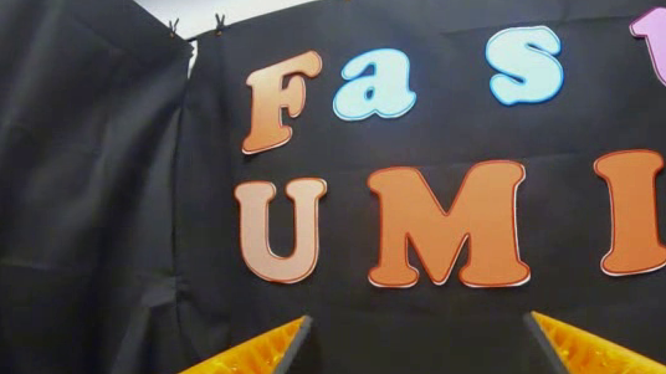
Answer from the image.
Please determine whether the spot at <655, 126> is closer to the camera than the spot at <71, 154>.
yes

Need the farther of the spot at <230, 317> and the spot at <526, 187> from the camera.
the spot at <230, 317>

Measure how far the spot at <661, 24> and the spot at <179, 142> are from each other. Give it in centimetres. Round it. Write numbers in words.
one hundred fifty-nine centimetres

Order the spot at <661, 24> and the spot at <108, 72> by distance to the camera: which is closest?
the spot at <661, 24>

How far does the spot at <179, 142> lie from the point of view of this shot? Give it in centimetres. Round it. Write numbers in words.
one hundred forty-two centimetres

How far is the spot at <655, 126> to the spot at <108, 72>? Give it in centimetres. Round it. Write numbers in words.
one hundred sixty-two centimetres

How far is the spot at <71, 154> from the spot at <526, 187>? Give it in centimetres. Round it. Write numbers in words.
one hundred twenty-seven centimetres

